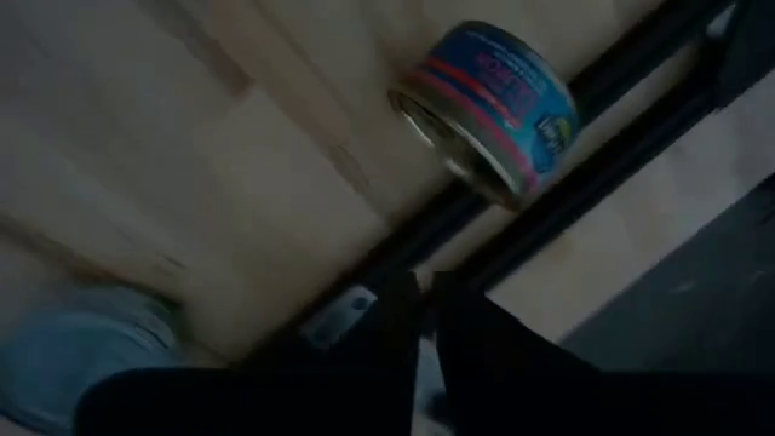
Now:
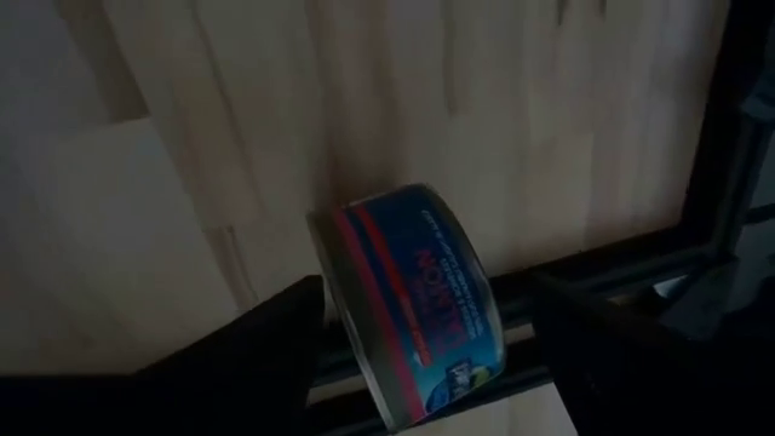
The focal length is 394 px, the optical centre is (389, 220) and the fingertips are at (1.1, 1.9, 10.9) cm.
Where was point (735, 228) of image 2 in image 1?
out of view
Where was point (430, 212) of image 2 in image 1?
[473, 31]
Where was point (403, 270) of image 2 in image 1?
[471, 72]
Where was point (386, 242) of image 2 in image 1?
[451, 64]
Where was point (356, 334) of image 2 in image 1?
[464, 130]
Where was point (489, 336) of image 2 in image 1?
[555, 90]
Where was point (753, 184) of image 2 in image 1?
out of view
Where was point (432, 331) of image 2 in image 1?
[510, 101]
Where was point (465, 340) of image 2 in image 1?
[537, 98]
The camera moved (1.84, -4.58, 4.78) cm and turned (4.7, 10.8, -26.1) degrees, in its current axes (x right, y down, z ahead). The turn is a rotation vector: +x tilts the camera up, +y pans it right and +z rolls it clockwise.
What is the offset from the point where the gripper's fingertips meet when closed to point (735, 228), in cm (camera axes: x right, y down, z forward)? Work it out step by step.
In image 1: out of view, so can't triangulate
Estimated depth ≈ 20.2 cm
Right of the camera ≈ 18.0 cm
Down from the camera ≈ 0.4 cm
From the fingertips = (right, down, depth) - fingertips = (18.0, 0.4, 20.2) - (1.1, 1.9, 10.9) = (16.9, -1.5, 9.3) cm
Would closing now pinch that exact spot? no
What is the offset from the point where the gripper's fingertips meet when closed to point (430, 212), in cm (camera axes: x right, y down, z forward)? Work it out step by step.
In image 1: (473, 31)
Lens distortion: small
Corrected for the turn = (473, 31) rotated by (-4.7, -10.8, 26.1) degrees = (461, 110)
Shift in y = 110 - 212 = -102 px
Pixels from centre = 110 - 220 = -110 px
Depth = (focal length · move down - pixels from centre · move ahead) / shift = (394 · (-4.58) - (-110) · 4.78) / (-102) = (-1804.52 - (-525.8)) / (-102) = -1278.72 / (-102) = 12.5 cm
Right of the camera = (x - centre x) · depth / focal length = (430 - 389) · 12.5 / 394 = 1.3 cm
Down from the camera = (y - centre y) · depth / focal length = (212 - 220) · 12.5 / 394 = -0.3 cm
From the fingertips = (right, down, depth) - fingertips = (1.3, -0.3, 12.5) - (1.1, 1.9, 10.9) = (0.2, -2.2, 1.6) cm
Would closing now pinch that exact spot? no
